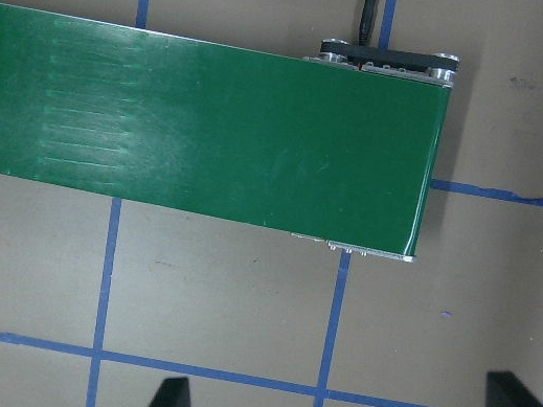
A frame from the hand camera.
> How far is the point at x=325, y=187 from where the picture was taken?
423 mm
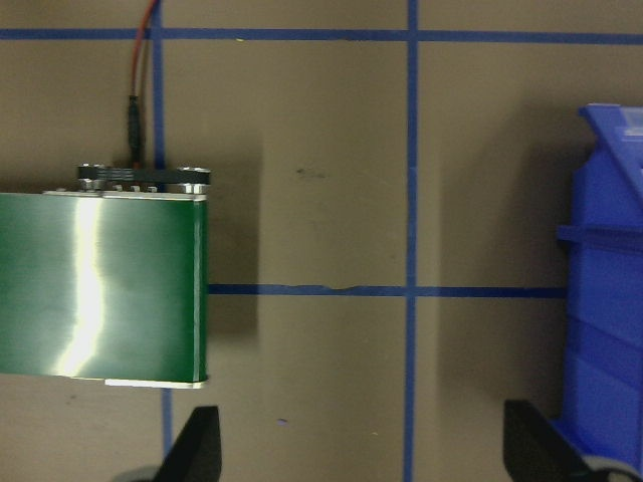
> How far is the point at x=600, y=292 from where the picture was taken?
403 mm
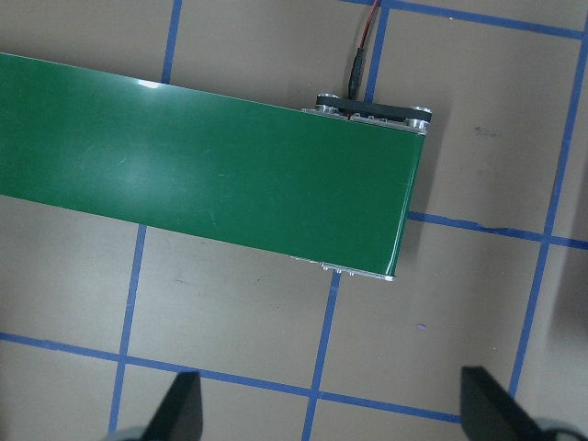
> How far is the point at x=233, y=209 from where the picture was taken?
447 mm
